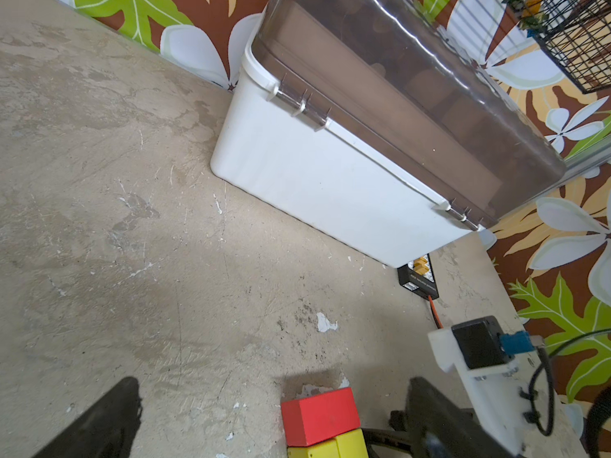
**I want to know how far the brown lid @ (353, 48) is from the camera.**
216 millimetres

**The red block @ (322, 416), length end to end?**
66 millimetres

**What distance separates the red block @ (322, 416) from the camera?**
226 millimetres

**Using depth, how far is the brown lid @ (353, 48) from the red block @ (322, 416)?**
276 millimetres

